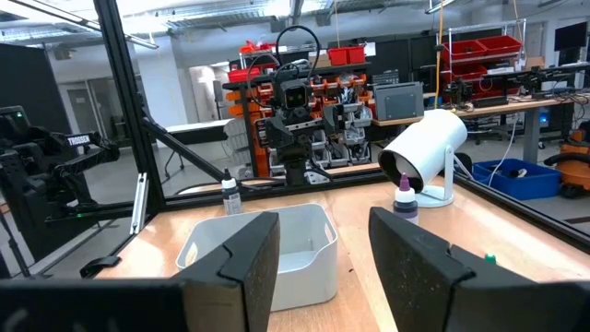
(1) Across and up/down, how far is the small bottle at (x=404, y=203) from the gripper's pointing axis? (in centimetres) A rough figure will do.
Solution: 14 cm right / 14 cm down.
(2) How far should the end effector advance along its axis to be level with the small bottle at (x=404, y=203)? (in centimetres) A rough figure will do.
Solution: Roughly 28 cm.
